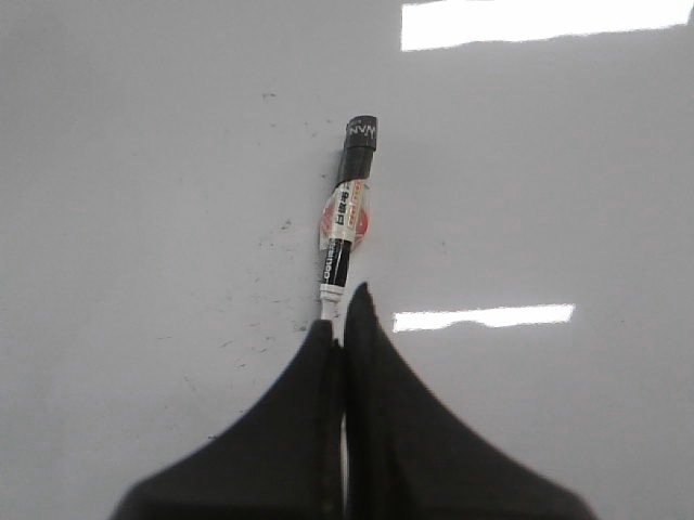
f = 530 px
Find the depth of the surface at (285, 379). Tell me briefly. About 9.6 centimetres.
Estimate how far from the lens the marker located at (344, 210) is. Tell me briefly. Depth: 31.6 centimetres.
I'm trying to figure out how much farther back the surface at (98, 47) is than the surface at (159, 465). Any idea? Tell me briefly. Something like 5.8 centimetres.
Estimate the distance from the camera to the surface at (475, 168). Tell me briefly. It's roughly 35.3 centimetres from the lens.
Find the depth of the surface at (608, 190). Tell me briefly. Around 34.8 centimetres.
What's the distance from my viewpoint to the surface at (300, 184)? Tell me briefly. Depth: 35.3 centimetres.
